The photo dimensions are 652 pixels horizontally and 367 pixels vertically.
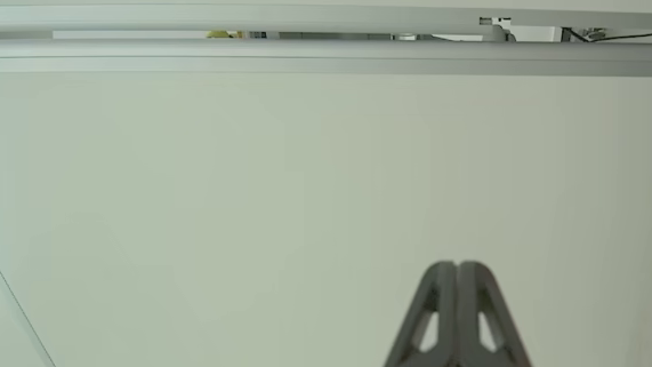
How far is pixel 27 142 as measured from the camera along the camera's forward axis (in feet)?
2.874

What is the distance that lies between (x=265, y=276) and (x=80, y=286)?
0.318m

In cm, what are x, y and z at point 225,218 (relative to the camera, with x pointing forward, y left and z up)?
(86.5, 13.9, -5.2)

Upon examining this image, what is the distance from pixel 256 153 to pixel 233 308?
295 millimetres

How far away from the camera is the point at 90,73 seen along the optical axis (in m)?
0.794

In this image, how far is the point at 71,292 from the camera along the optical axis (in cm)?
102.4

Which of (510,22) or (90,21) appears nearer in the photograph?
(510,22)

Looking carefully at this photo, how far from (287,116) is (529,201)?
0.333 meters

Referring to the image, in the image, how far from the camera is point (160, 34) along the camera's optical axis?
2.452 feet

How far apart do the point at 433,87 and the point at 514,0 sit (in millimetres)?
136

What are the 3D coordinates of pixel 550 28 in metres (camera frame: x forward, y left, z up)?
(0.629, -0.256, 0.182)

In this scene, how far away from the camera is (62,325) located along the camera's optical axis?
42.38 inches

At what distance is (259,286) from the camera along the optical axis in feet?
3.010

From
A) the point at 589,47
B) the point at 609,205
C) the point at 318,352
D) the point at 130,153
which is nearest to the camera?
the point at 589,47

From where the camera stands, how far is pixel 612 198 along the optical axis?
0.683m

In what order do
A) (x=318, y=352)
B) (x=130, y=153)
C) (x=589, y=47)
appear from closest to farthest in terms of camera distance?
(x=589, y=47) < (x=130, y=153) < (x=318, y=352)

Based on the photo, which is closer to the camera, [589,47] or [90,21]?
[589,47]

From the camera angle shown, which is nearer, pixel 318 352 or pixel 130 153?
pixel 130 153

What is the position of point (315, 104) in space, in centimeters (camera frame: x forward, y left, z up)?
(73.7, 0.9, 9.7)

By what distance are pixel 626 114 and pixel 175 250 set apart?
26.57 inches

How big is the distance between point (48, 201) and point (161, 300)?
216mm

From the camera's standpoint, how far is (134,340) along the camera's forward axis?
1.055 meters

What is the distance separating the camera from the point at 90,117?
0.830 m
